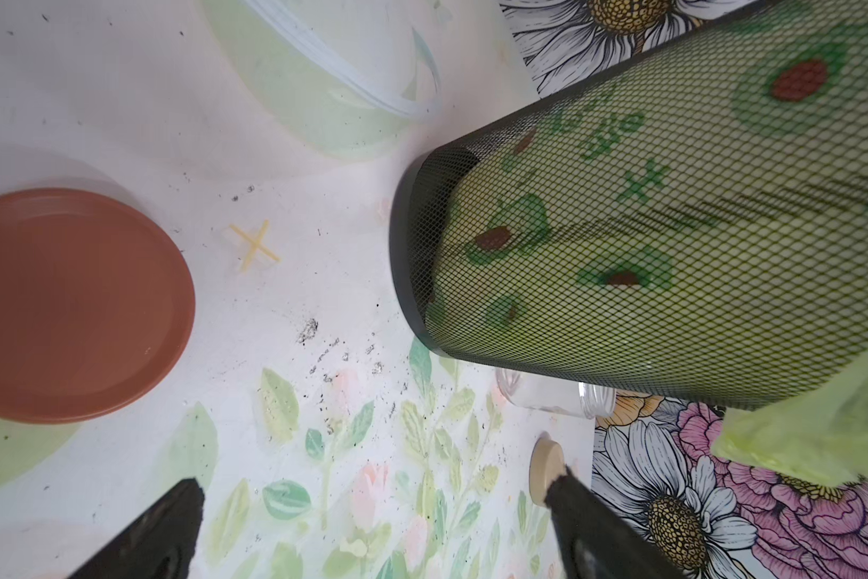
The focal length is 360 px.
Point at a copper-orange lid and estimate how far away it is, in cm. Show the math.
Location: (50, 306)
Endpoints: (49, 188), (49, 423)
Apparent span = 423 − 188 = 235 px
Real span ≈ 7.7 cm
Depth = focal length × real span / apparent span = 360 × 7.7 / 235 = 11.8 cm
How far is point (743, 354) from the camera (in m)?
0.160
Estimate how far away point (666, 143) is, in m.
0.163
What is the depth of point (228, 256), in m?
0.190
